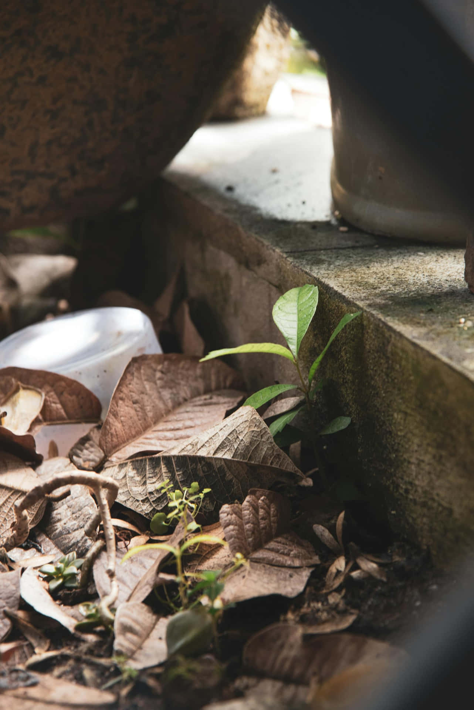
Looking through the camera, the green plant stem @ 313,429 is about 24.2 in away.
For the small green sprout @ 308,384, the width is 3.0 in.
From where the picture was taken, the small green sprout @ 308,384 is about 24.8 in away.
